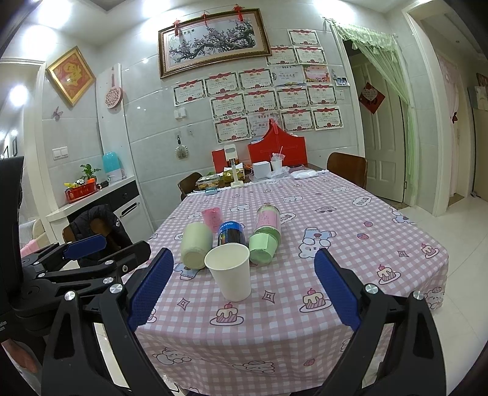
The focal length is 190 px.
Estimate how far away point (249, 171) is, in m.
1.38
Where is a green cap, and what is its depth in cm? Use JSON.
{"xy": [263, 245], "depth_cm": 36.5}
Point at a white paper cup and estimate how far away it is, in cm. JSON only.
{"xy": [227, 261], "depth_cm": 31.9}
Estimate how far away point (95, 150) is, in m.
1.32
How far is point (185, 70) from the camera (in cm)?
127.7
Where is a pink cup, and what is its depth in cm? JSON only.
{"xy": [212, 216], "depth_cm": 54.4}
